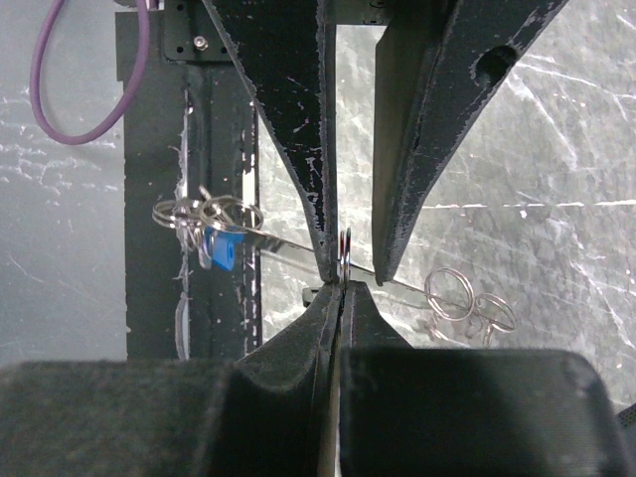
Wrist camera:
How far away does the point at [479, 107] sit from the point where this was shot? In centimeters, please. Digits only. 9
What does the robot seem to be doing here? It looks like grippers are handling metal scissor-like instruments, maybe picking them up or passing them over.
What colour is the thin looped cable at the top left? Purple.
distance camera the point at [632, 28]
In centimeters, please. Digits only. 40
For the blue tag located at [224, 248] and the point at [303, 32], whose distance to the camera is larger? blue tag located at [224, 248]
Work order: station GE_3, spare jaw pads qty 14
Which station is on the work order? GE_3.
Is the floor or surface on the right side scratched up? Yes, it has lots of scratches and scuff marks.
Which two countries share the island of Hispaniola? Haiti and the Dominican Republic share Hispaniola.
